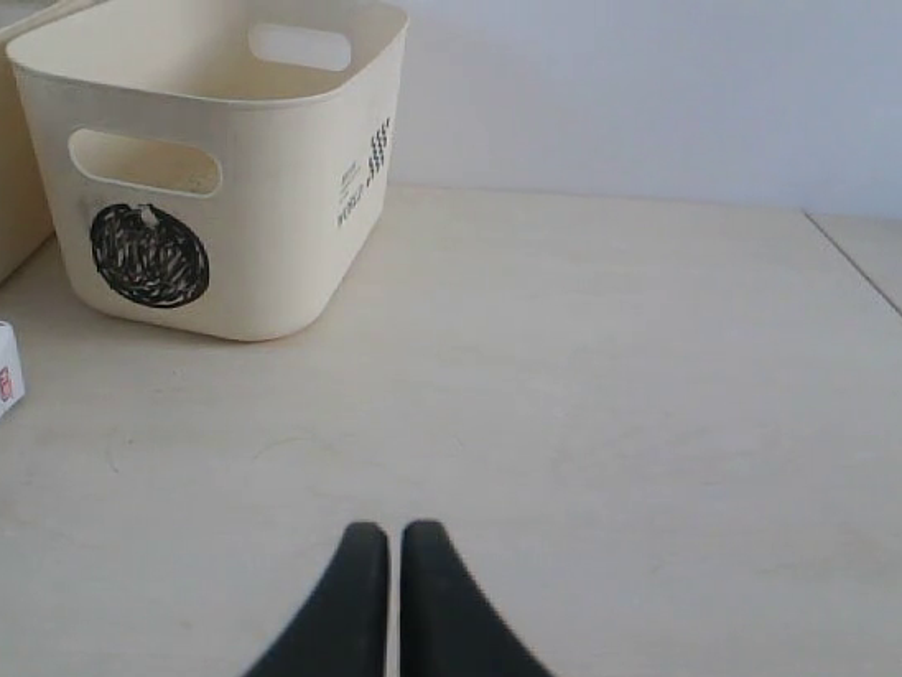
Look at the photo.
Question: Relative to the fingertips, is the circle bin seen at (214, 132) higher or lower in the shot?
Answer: higher

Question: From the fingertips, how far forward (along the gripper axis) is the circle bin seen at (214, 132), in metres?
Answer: about 0.291 metres

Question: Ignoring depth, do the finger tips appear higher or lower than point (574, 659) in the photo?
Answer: higher

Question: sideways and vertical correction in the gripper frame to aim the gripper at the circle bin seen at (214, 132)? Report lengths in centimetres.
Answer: 8.5 centimetres to the left, then 3.9 centimetres up

